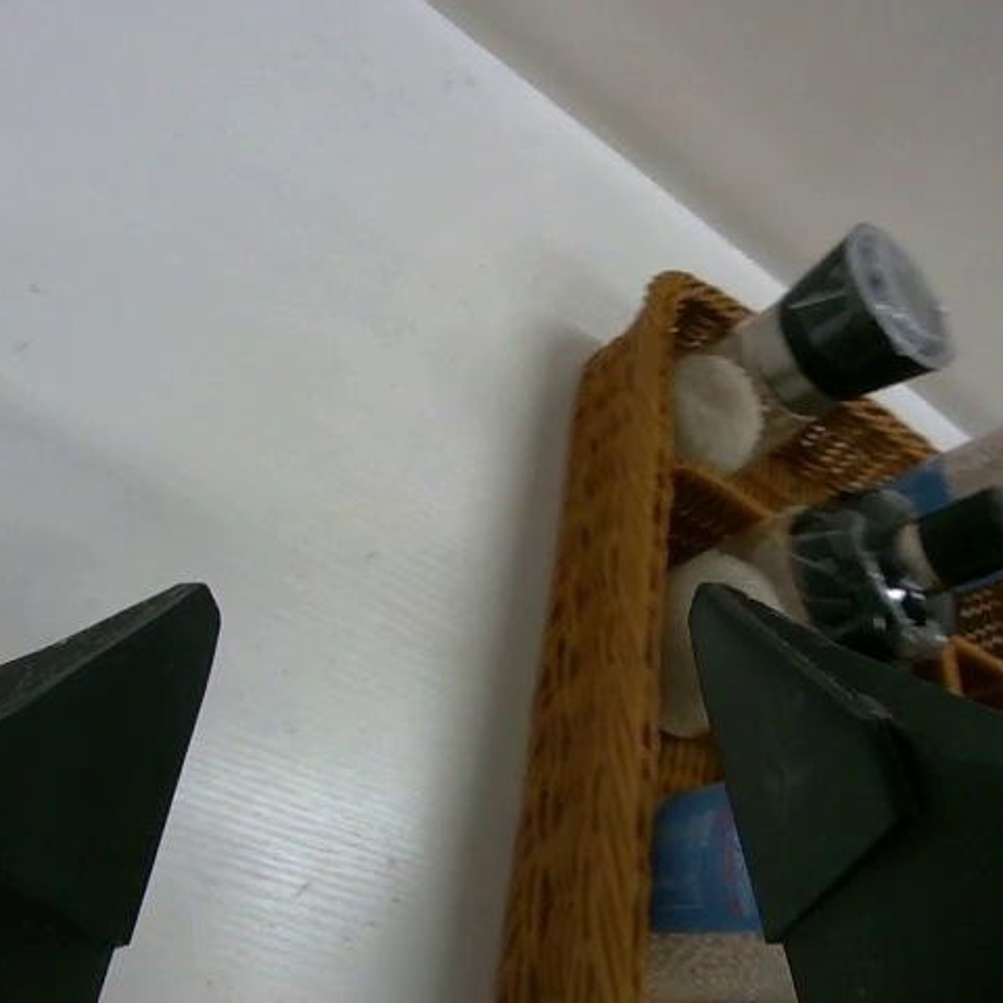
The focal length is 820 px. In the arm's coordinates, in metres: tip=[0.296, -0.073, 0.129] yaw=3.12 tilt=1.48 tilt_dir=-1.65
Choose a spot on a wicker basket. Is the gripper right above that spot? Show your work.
Wicker basket: at (642, 512)
Going straight down, the gripper lands at: (229, 761)
Error right in the image ≈ 0.111 m
Error up in the image ≈ 0.089 m
Image right, in the arm's axes = (cos(yaw), sin(yaw)) = (cos(3.12), sin(3.12)) = (-1.000, 0.022)
Image up, in the arm's axes = (-sin(yaw), cos(yaw)) = (-0.022, -1.000)
Move = error right · image right + error up · image up = 0.111 · (-1.000, 0.022) + 0.089 · (-0.022, -1.000) = (-0.113, -0.087) m
Target = tip + move = (0.296, -0.073) + (-0.113, -0.087) = (0.183, -0.160) m
Distance to move = √((-0.113)² + (-0.087)²) = 0.143 m
Lined up (within 0.02 m)? 0.143 ≥ 0.02, so no
